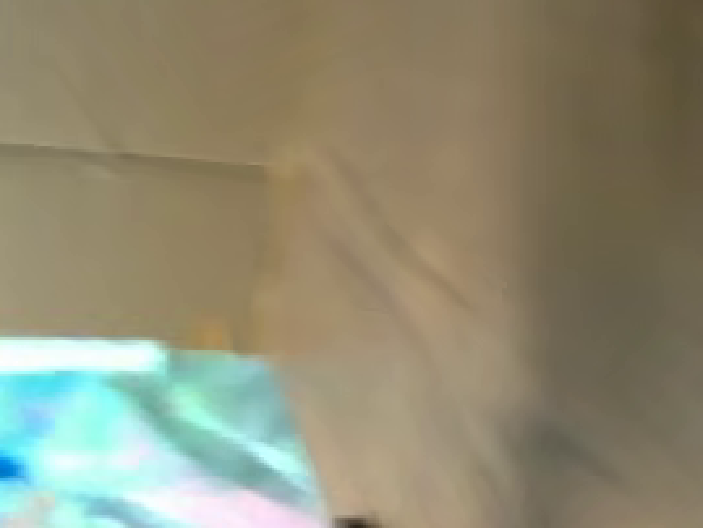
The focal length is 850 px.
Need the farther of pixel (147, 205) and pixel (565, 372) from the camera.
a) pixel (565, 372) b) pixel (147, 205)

b) pixel (147, 205)

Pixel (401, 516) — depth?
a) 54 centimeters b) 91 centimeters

a) 54 centimeters

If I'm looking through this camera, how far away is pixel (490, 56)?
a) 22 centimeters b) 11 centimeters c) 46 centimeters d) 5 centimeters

c) 46 centimeters

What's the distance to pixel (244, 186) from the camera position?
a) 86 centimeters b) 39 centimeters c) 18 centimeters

a) 86 centimeters

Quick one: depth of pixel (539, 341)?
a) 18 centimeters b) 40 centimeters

b) 40 centimeters

